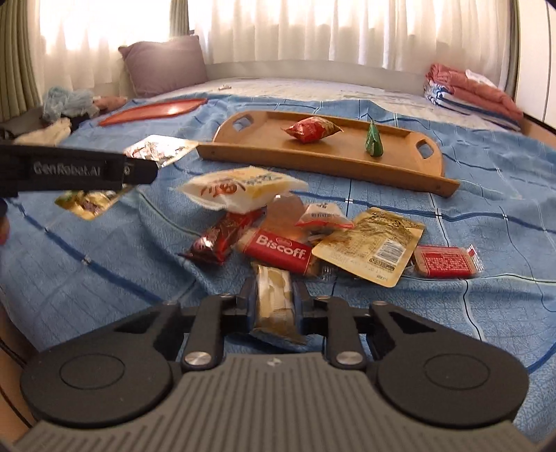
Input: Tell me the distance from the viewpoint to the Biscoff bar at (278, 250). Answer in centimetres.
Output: roughly 19.5 cm
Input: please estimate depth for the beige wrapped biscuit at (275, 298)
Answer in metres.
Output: roughly 0.118 m
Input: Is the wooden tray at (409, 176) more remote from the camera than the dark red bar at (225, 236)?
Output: yes
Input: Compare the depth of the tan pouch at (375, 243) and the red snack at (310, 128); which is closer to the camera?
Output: the tan pouch
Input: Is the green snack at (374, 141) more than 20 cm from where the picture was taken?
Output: yes
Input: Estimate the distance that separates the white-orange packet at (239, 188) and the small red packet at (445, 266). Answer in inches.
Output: roughly 7.6 in
